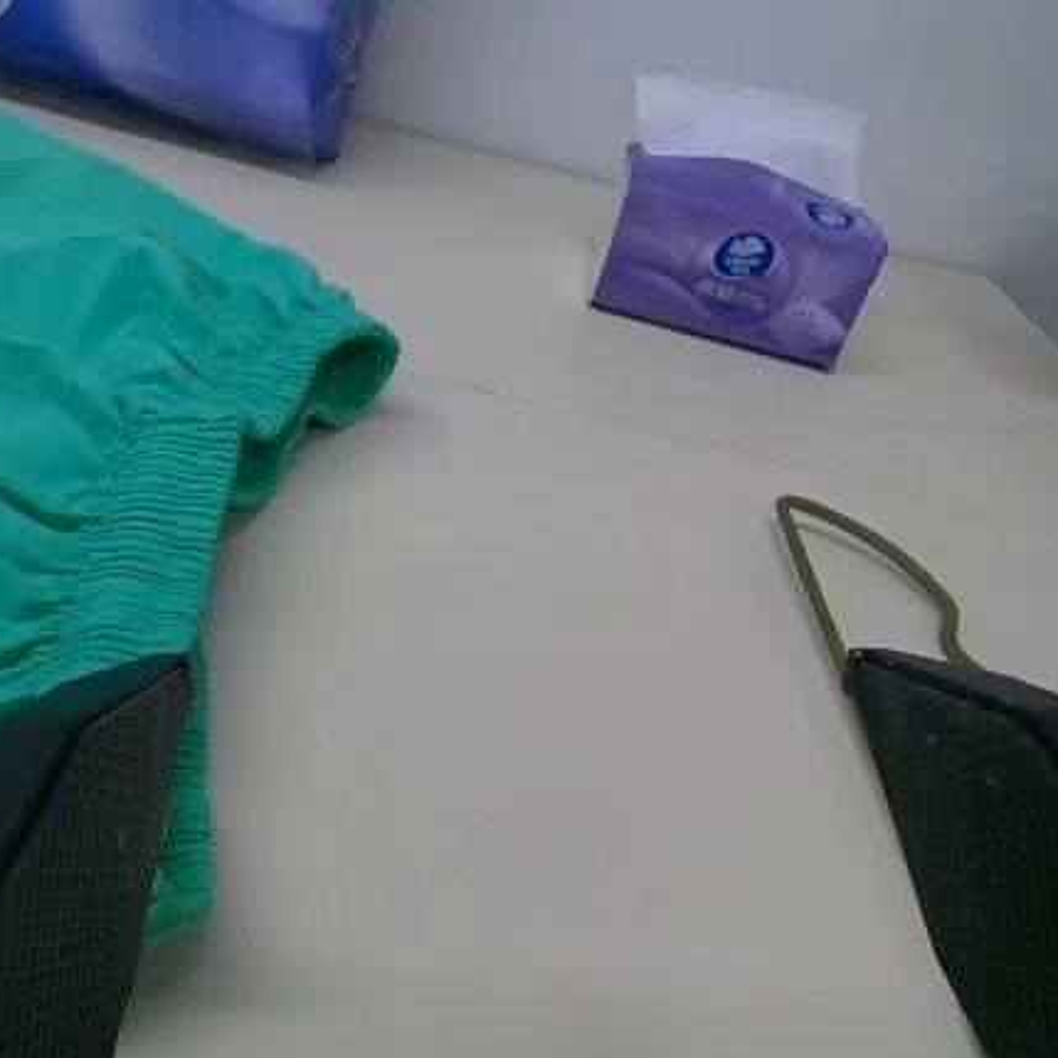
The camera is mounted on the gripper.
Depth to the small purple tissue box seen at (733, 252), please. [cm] roughly 46.1 cm
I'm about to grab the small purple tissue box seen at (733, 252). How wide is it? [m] roughly 0.080 m
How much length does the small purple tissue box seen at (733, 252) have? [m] roughly 0.124 m
